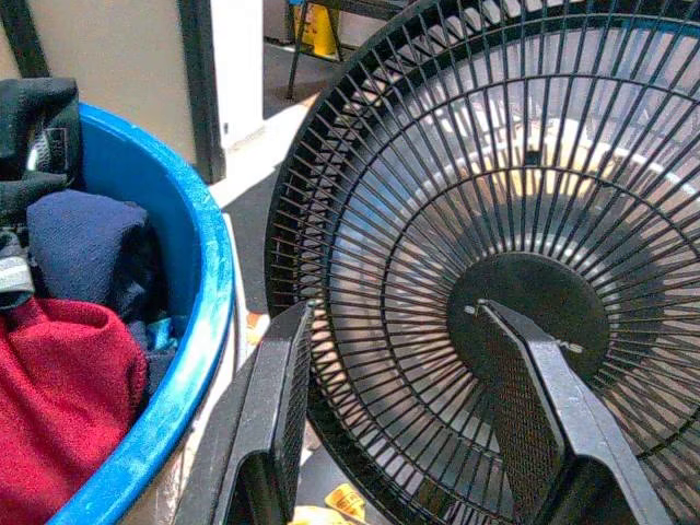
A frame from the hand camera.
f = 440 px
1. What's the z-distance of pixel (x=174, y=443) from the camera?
13.7 cm.
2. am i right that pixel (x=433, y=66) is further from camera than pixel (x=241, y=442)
Yes.
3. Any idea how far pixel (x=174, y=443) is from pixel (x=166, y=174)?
17.3 cm.
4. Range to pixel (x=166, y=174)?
26.2 cm.
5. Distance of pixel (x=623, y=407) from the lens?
21.5 cm.
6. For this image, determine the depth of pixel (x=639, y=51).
18.3 cm.
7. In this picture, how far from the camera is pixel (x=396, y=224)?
26.5 cm.
